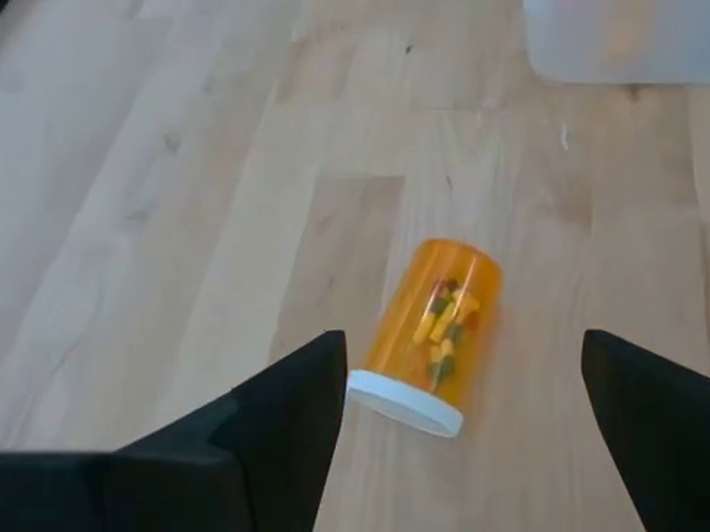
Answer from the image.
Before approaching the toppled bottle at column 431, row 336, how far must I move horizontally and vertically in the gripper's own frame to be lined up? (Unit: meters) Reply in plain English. The sideways and vertical offset from the gripper's axis to the toppled bottle at column 431, row 336 is 0.008 m to the left and 0.028 m down.
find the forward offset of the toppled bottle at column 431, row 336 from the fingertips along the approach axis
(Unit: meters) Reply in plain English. Depth-wise, along the approach, the toppled bottle at column 431, row 336 lies in front of the fingers by 0.062 m.
